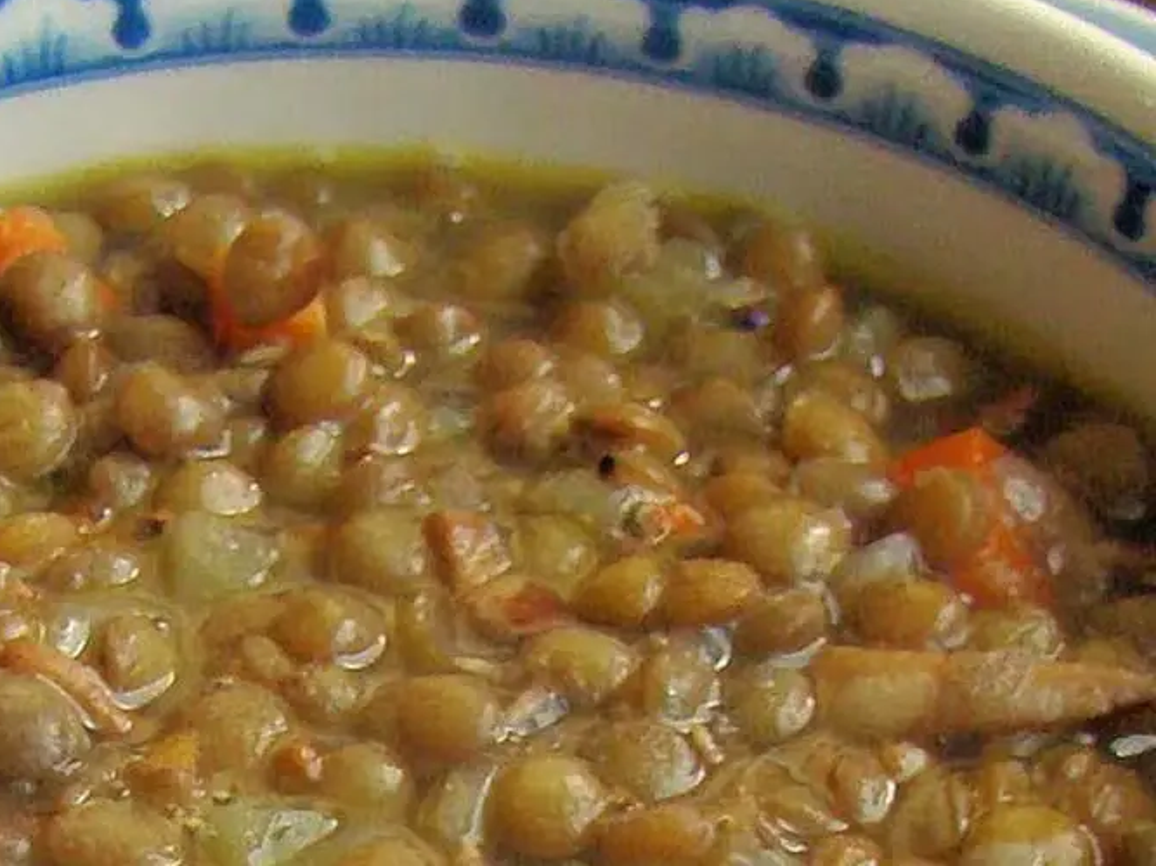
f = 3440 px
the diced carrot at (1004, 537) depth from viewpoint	207 mm
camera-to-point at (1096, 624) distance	203 mm
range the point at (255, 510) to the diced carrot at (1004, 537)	45 mm
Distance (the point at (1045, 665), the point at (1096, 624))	8 mm
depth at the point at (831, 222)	228 mm
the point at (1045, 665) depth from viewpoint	197 mm
